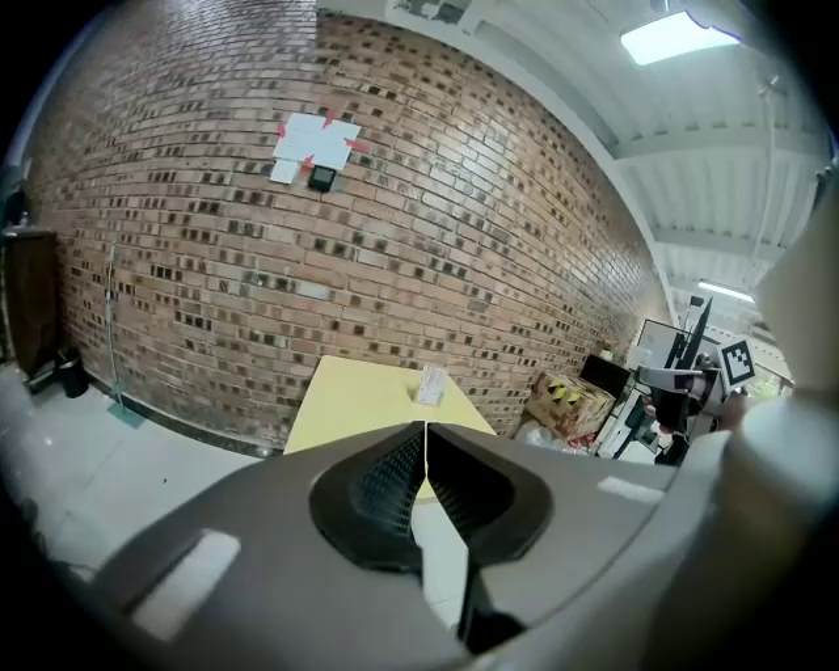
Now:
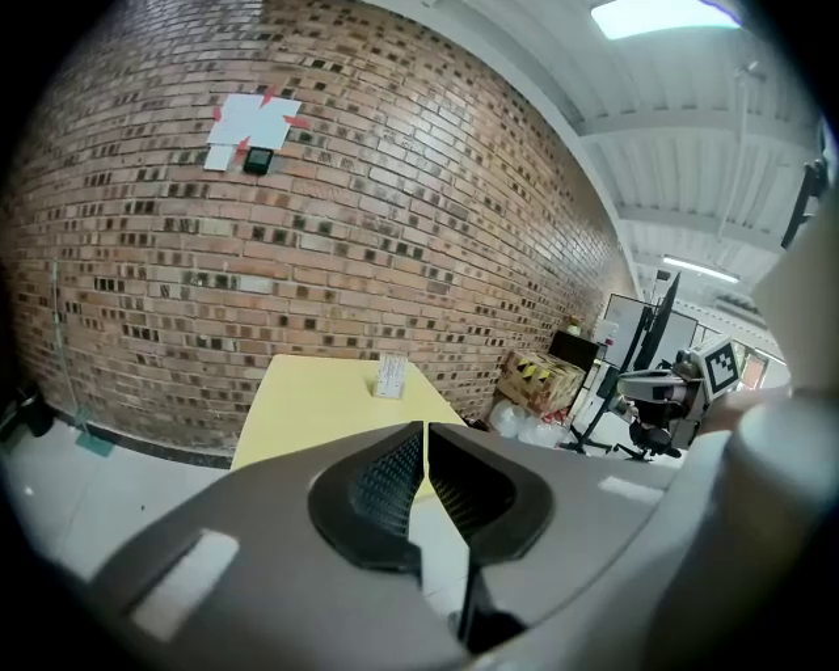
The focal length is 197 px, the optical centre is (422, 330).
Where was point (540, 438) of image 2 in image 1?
hidden
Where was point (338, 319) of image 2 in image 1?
[385, 328]
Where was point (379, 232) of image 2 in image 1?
[428, 252]
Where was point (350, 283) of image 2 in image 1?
[399, 297]
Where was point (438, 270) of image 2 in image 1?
[479, 289]
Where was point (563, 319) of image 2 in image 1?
[596, 343]
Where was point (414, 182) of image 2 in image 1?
[462, 207]
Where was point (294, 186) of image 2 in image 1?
[354, 205]
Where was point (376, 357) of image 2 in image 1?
[415, 366]
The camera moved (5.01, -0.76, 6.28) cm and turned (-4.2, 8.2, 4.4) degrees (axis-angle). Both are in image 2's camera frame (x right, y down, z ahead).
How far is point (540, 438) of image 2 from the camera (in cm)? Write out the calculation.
In image 1: hidden, so can't triangulate
Depth: about 115.6 cm
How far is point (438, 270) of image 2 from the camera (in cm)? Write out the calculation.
In image 1: (479, 289)
Lens distortion: small
Corrected for the turn = (479, 289) rotated by (4.2, -8.2, -4.4) degrees = (446, 272)
Parallax in x = 446 - 438 = 8 px, too small to triangulate
Depth: about 87.7 cm
